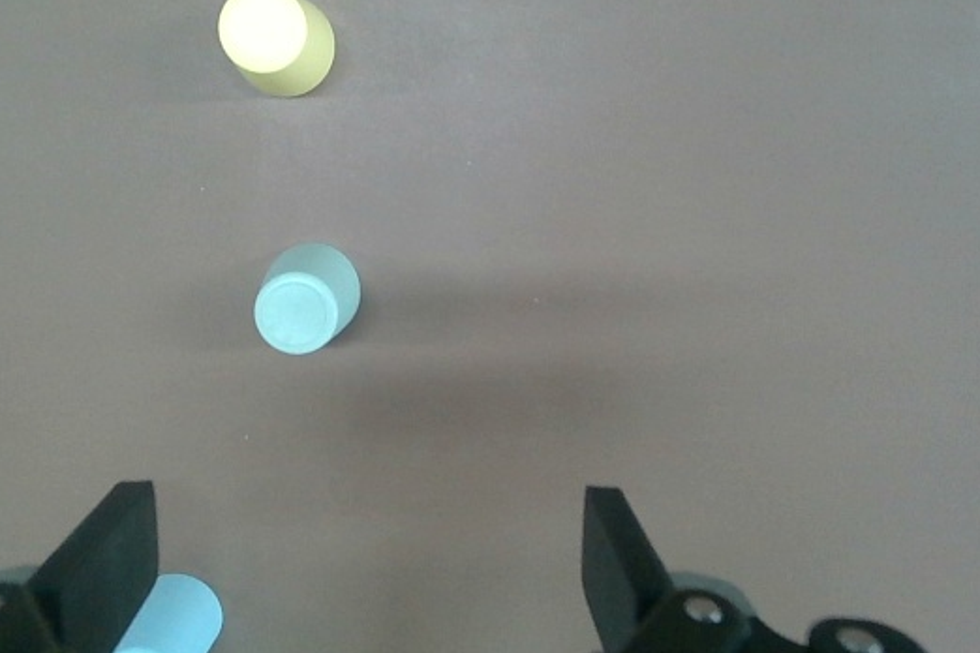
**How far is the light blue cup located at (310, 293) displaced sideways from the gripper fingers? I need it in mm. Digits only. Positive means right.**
-62

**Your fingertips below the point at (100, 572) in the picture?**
no

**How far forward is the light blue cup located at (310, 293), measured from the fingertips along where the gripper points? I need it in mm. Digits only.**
320

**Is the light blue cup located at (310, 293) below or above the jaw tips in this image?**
above

